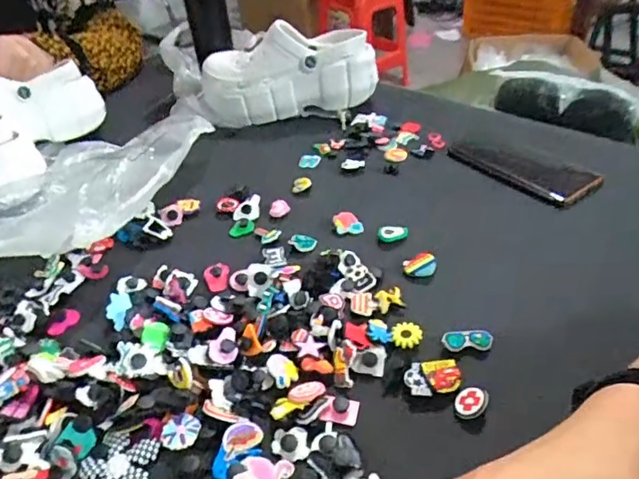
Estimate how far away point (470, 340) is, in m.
0.388
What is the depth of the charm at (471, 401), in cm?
35.0
